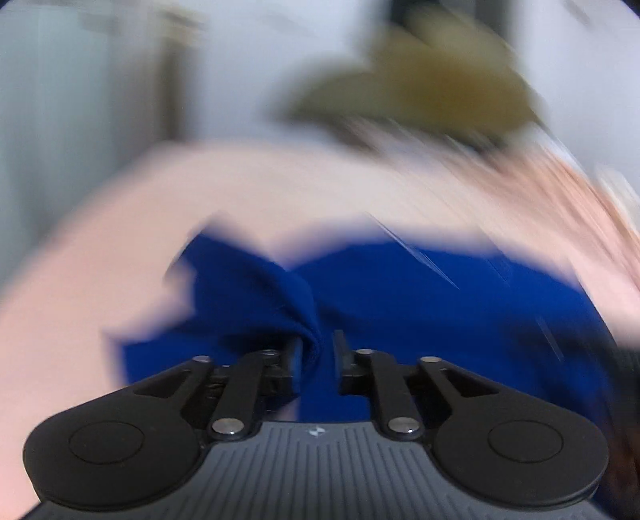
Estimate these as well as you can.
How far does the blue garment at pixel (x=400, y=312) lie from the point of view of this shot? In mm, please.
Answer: I'd estimate 278 mm.
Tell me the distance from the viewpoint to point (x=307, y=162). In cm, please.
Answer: I'd say 65.8 cm.
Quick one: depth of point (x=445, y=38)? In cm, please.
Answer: I'd estimate 115.6 cm.
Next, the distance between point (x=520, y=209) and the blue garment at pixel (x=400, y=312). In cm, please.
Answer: About 55.4 cm.
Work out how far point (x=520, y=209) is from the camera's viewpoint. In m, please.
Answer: 0.601 m, roughly.
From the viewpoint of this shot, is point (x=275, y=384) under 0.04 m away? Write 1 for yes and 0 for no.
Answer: 0
